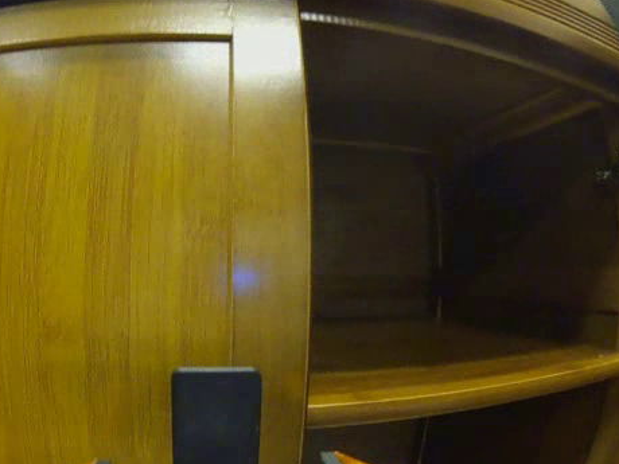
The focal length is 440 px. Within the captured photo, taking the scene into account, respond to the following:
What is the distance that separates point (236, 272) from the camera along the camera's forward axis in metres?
0.175

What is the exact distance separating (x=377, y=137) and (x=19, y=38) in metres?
0.442

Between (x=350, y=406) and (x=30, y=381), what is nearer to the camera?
(x=30, y=381)

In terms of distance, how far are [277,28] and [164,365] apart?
188 millimetres

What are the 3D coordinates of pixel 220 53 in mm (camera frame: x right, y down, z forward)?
(-38, -97, 185)

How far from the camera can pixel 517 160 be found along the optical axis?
44.2cm

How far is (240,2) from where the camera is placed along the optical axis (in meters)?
0.192

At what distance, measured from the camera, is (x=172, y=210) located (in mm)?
171

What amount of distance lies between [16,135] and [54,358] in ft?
0.376

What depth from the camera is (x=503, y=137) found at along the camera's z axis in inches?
17.52

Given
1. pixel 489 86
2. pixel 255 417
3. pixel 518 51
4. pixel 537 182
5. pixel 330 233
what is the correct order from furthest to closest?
pixel 330 233, pixel 537 182, pixel 489 86, pixel 518 51, pixel 255 417

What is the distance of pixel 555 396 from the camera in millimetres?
347

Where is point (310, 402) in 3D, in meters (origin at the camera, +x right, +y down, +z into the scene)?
(0.003, 0.094, 0.195)

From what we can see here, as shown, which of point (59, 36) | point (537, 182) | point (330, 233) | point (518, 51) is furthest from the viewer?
point (330, 233)

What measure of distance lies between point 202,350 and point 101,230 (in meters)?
0.071

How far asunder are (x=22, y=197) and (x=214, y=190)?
3.31 inches

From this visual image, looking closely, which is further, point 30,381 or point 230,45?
point 230,45

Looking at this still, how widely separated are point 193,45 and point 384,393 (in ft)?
0.721

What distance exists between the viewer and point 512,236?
458 millimetres

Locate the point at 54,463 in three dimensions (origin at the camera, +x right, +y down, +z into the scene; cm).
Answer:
(-11.0, 11.9, 14.2)

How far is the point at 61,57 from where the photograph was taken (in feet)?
0.538

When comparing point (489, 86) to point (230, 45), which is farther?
point (489, 86)

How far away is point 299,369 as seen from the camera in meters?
0.178
